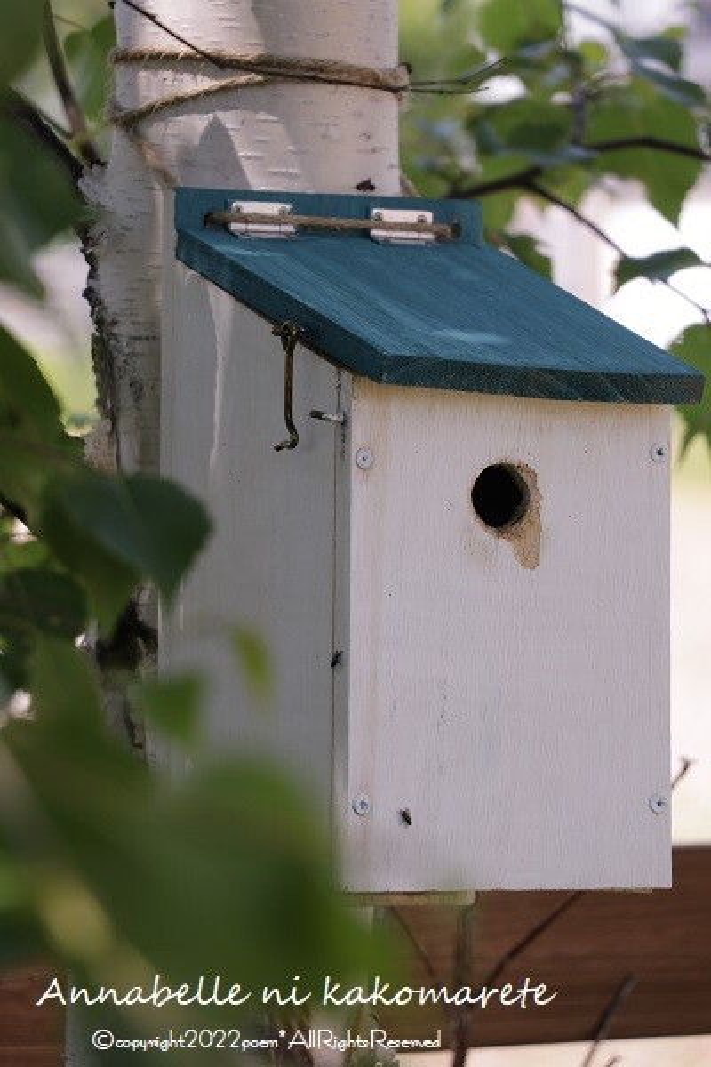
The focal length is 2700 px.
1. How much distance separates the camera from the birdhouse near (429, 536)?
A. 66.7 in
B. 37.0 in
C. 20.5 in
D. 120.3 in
B
